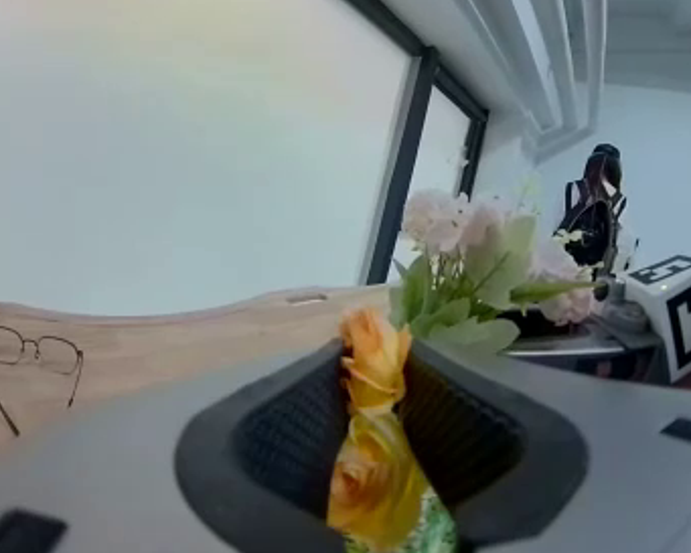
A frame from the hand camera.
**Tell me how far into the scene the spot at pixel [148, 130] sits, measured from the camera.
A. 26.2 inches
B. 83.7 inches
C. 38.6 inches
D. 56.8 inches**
A

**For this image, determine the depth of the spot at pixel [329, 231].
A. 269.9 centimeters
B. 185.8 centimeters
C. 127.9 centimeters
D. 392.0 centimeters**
C

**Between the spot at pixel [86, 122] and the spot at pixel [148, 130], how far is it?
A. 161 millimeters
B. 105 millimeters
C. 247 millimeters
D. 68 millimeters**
A

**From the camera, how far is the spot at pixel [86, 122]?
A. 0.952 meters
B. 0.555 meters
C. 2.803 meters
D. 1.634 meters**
B

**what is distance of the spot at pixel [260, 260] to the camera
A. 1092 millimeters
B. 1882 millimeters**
A

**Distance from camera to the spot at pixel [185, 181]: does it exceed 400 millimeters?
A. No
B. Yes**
B

